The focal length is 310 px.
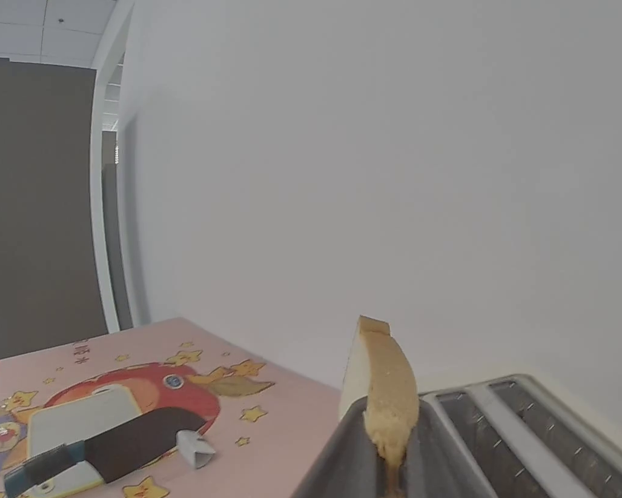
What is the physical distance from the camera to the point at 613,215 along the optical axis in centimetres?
20.1

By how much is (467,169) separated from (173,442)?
507mm

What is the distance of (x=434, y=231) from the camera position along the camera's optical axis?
35.0 cm

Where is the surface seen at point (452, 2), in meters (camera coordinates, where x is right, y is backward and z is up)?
(0.154, -0.290, 0.302)

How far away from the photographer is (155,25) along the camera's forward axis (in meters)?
1.141

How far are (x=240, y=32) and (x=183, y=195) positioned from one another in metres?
0.457

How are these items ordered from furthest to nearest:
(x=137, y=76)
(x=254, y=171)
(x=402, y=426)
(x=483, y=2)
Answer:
(x=137, y=76), (x=254, y=171), (x=483, y=2), (x=402, y=426)

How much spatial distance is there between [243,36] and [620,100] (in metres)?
0.699

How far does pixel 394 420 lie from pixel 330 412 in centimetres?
43.1

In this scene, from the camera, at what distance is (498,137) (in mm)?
280

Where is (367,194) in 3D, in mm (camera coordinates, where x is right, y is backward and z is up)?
(75, -418, 74)

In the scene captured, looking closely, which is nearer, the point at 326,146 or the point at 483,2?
the point at 483,2

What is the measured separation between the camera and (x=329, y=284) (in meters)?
0.491

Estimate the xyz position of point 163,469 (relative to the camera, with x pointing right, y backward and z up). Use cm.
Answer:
(-20.2, -35.1, -27.5)

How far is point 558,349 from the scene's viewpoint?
251mm

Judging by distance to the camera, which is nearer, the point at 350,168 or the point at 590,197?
the point at 590,197

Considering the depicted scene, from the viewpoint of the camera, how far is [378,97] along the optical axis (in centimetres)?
38.7

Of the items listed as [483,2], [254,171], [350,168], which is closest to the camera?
[483,2]

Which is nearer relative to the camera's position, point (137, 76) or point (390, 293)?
point (390, 293)

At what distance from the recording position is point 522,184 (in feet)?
0.876

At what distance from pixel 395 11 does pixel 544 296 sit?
0.408 metres

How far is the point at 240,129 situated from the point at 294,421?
1.802ft

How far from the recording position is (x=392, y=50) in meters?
0.363
